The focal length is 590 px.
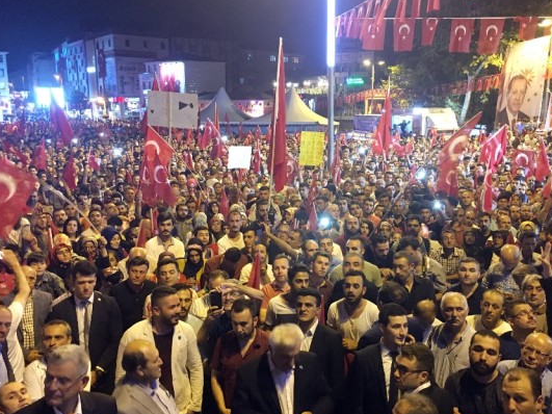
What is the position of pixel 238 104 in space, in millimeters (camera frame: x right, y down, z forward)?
(-3730, -10236, 59055)

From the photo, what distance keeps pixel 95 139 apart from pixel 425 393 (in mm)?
31417

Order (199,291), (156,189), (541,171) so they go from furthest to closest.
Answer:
(541,171) → (156,189) → (199,291)

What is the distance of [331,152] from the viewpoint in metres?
15.1

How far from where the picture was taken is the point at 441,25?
34583 millimetres

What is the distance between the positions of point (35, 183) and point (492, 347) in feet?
19.7

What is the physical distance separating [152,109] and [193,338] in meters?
8.04

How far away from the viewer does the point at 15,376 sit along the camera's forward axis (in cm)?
433

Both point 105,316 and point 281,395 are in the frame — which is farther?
point 105,316

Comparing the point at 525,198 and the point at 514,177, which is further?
the point at 514,177

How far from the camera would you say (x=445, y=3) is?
108 feet

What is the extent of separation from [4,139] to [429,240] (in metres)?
26.0

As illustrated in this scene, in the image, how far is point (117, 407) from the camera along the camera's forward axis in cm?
347

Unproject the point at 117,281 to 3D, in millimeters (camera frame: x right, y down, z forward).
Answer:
(-1889, 890, 7051)

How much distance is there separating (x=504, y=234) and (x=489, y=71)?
33.5 metres

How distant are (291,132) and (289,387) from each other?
100ft

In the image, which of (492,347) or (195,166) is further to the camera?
(195,166)

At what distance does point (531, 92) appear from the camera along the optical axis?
11270 mm

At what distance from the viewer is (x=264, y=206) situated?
9700 mm

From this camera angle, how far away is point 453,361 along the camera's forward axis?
449 centimetres

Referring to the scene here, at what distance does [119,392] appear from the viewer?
142 inches

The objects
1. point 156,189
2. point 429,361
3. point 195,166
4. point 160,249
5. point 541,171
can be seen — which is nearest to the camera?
point 429,361

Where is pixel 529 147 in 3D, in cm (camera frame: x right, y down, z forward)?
(924, -218, 2117)
